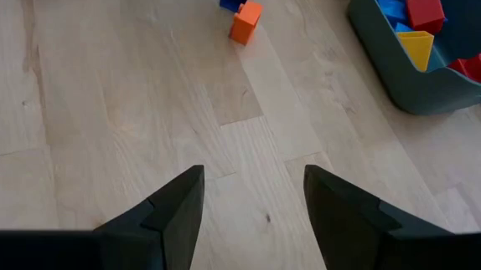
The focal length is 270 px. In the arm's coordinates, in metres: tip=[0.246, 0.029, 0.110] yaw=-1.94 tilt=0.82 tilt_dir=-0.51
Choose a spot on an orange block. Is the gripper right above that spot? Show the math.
Orange block: pixel (250, 9)
Where the gripper would land: (219, 217)
Gap right in the picture ≈ 0.024 m
Gap up in the picture ≈ 0.204 m
Picture right, in the arm's axes = (cos(yaw), sin(yaw)) = (cos(-1.94), sin(-1.94)) = (-0.361, -0.933)
Picture up, in the arm's axes = (-sin(yaw), cos(yaw)) = (0.933, -0.361)
Move = gap right * picture right + gap up * picture up = 0.024 * (-0.361, -0.933) + 0.204 * (0.933, -0.361) = (0.182, -0.096) m
Goal = tip + move = (0.246, 0.029) + (0.182, -0.096) = (0.428, -0.067) m
Length of the move = sqrt(0.182^2 + (-0.096)^2) = 0.206 m
Lined up (within 0.02 m)? 0.206 >= 0.02, so no
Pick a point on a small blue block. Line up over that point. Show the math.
Small blue block: pixel (393, 7)
Where the gripper would land: (219, 217)
Gap right in the picture ≈ 0.209 m
Gap up in the picture ≈ 0.252 m
Picture right, in the arm's axes = (cos(yaw), sin(yaw)) = (cos(-1.94), sin(-1.94)) = (-0.361, -0.933)
Picture up, in the arm's axes = (-sin(yaw), cos(yaw)) = (0.933, -0.361)
Move = gap right * picture right + gap up * picture up = 0.209 * (-0.361, -0.933) + 0.252 * (0.933, -0.361) = (0.160, -0.286) m
Goal = tip + move = (0.246, 0.029) + (0.160, -0.286) = (0.406, -0.257) m
Length of the move = sqrt(0.160^2 + (-0.286)^2) = 0.328 m
Lined up to begin with (within 0.02 m)? 0.328 >= 0.02, so no
